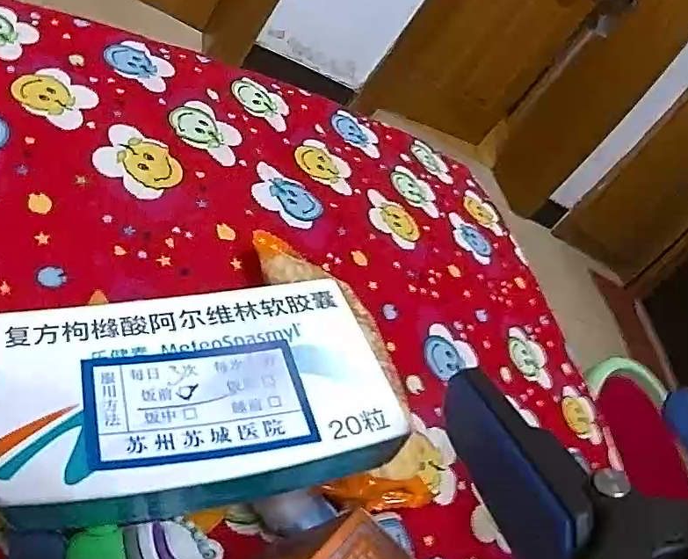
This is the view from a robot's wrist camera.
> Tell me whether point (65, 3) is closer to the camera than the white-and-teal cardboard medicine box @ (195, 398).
Nope
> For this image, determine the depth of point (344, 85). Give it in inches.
60.7 inches
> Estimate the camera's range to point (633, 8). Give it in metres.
1.711 metres
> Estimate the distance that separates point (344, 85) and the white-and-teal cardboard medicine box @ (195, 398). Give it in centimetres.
155.5 centimetres
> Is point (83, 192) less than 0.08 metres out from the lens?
Nope
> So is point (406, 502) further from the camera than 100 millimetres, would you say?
Yep
